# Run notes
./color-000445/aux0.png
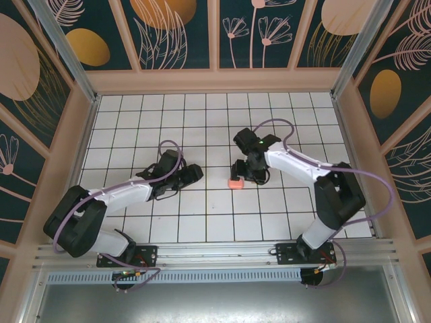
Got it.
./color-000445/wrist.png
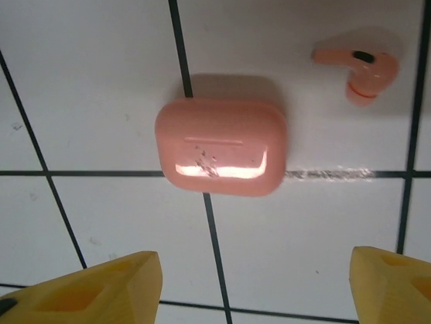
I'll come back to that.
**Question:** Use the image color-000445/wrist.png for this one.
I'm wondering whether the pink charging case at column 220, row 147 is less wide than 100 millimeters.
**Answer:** yes

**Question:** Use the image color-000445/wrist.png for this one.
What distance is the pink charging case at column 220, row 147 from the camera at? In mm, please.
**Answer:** 128

